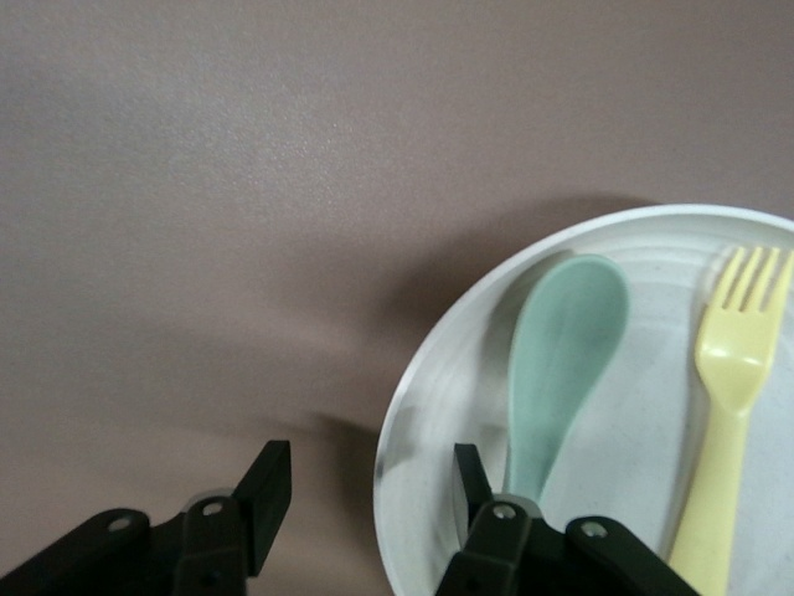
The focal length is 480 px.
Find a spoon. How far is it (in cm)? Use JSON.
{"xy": [575, 313], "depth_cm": 16.9}
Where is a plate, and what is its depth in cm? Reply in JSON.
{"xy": [629, 450], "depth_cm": 18.7}
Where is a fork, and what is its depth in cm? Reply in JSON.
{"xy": [740, 325], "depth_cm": 17.3}
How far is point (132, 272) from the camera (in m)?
0.174
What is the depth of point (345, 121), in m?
0.166
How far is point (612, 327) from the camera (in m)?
0.173
